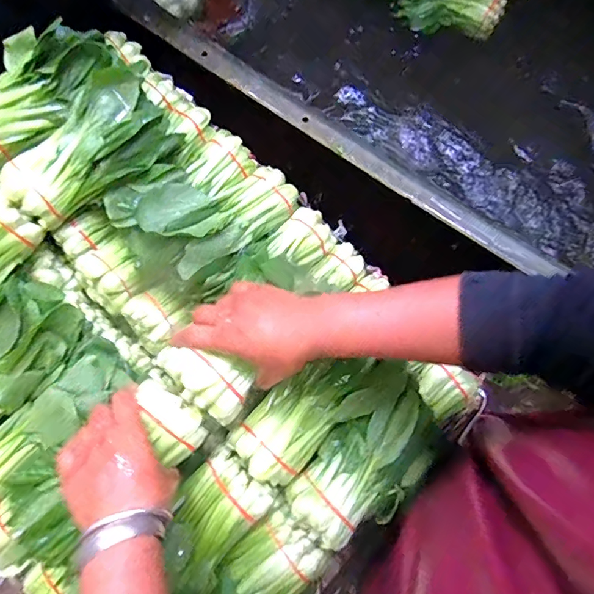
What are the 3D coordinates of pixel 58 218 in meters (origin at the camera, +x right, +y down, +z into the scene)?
(-0.302, -0.099, 0.567)

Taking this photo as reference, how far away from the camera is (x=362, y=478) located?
47.4 centimetres

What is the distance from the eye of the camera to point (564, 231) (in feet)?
2.240

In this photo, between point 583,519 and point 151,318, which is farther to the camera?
point 151,318

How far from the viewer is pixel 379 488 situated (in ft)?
1.576

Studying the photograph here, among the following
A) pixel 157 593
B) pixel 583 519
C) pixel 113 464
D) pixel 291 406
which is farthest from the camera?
pixel 291 406

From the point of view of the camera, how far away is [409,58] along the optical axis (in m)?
0.781

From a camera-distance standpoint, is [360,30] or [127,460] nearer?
[127,460]

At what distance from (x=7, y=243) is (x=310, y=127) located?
43.8 cm

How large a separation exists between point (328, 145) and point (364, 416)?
0.409 meters

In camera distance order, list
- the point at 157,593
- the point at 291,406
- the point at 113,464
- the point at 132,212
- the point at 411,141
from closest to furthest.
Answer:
the point at 157,593
the point at 113,464
the point at 291,406
the point at 132,212
the point at 411,141

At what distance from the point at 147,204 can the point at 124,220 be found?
1.37 inches

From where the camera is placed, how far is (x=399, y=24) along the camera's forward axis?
797 mm

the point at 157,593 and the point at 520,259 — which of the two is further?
the point at 520,259

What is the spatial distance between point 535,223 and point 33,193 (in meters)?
0.704

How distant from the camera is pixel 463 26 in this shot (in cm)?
81.9

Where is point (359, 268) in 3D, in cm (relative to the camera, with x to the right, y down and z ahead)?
(8.5, -3.9, 60.7)

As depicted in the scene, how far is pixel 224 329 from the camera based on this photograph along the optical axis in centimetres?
42.8

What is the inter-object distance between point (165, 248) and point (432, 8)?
0.661 metres

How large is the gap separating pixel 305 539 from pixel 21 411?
36.9 cm

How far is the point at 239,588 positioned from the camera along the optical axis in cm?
44.9

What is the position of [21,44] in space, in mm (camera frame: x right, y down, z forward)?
(-353, -323, 571)

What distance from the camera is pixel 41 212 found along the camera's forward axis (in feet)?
1.809
